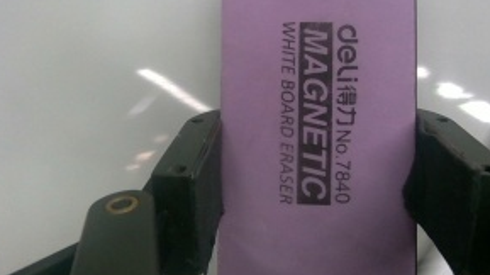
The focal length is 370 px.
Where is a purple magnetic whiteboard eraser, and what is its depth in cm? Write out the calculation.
Pixel: (316, 236)
Edges: (222, 117), (414, 117)
Apparent size = 414 - 222 = 192 px
Physical size ≈ 4.9 cm
Depth = focal length * physical size / apparent size = 370 * 4.9 / 192 = 9.4 cm
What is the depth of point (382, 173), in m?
0.10
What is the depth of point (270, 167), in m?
0.10
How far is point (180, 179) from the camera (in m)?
0.07
